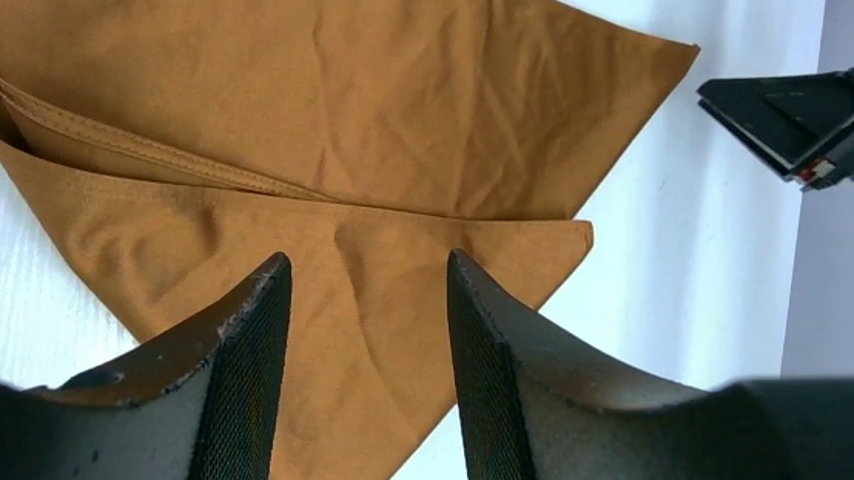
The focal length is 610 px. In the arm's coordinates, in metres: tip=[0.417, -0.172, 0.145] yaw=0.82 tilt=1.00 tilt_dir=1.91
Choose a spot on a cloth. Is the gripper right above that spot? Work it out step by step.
Cloth: pixel (299, 74)
Spot straight below the gripper: (184, 222)
Error right in the picture ≈ 0.055 m
Error up in the picture ≈ 0.067 m
Picture right, in the arm's axes = (cos(yaw), sin(yaw)) = (cos(0.82), sin(0.82)) = (0.682, 0.731)
Picture up, in the arm's axes = (-sin(yaw), cos(yaw)) = (-0.731, 0.682)
Move = error right × picture right + error up × picture up = 0.055 × (0.682, 0.731) + 0.067 × (-0.731, 0.682) = (-0.011, 0.086) m
New position = tip + move = (0.417, -0.172) + (-0.011, 0.086) = (0.406, -0.086) m
Distance to move = √((-0.011)² + 0.086²) = 0.087 m
Lined up (within 0.02 m)? 0.087 ≥ 0.02, so no
